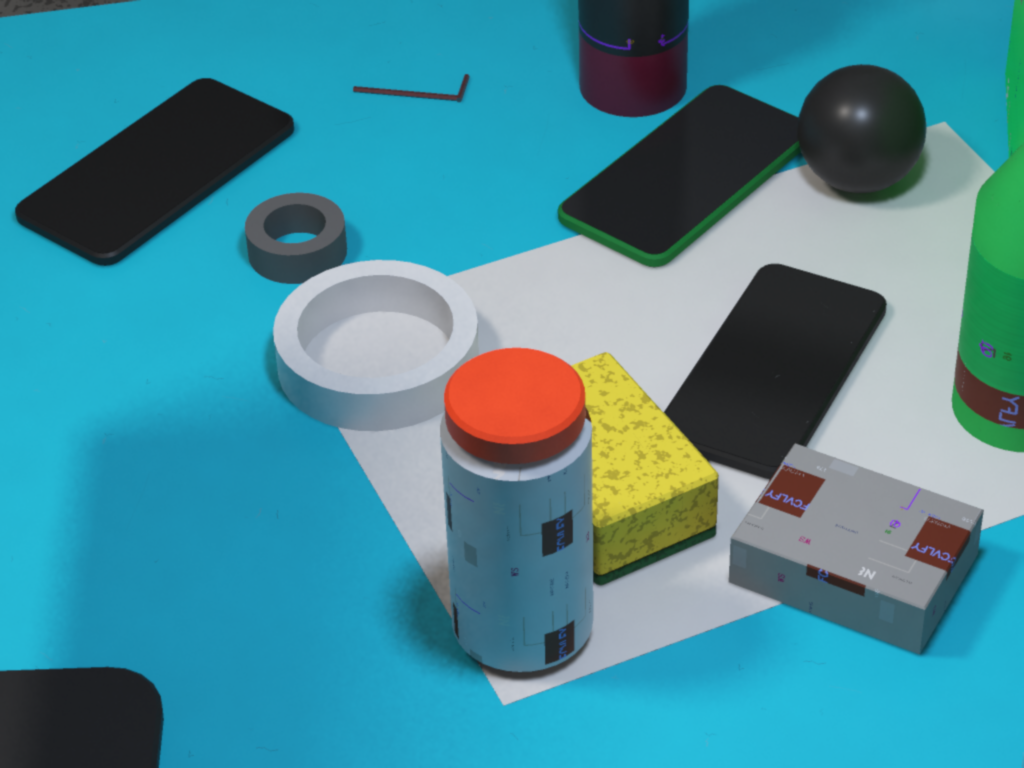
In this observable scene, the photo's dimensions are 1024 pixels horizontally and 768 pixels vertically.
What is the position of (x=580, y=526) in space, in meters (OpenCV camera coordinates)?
(0.028, 0.059, 1.043)

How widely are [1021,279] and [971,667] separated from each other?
17.3 cm

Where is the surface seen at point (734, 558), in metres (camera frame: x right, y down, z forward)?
(0.098, 0.077, 1.114)

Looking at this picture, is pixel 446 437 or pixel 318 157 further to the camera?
pixel 318 157

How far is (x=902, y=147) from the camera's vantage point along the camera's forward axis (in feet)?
4.24

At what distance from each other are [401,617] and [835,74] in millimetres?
387

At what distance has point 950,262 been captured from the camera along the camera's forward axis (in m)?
1.29

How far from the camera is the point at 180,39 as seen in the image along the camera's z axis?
1.45 m

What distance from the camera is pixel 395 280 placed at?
1255 mm

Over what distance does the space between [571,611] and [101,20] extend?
1.866ft

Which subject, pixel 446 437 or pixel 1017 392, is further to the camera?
pixel 1017 392

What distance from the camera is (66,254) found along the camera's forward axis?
4.301 feet

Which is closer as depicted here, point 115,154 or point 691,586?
point 691,586

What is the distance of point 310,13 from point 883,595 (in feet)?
1.86

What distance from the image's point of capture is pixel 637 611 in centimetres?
111.5

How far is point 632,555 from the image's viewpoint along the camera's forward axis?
3.688 feet

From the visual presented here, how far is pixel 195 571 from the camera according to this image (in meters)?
1.14
